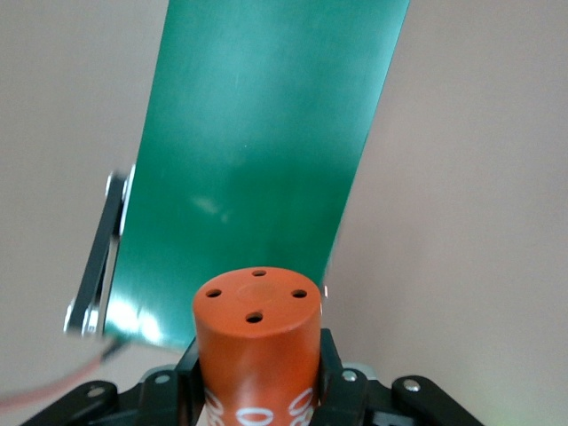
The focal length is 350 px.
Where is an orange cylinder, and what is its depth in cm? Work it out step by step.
Location: (257, 314)
Edge pixels: (198, 346), (319, 346)
Size in the image = 319 - 198 = 121 px
True size ~ 4.0 cm
Depth = focal length * true size / size in the image = 350 * 4.0 / 121 = 11.6 cm
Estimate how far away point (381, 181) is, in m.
0.320
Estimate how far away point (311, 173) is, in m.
0.239
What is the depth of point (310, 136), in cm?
23.4
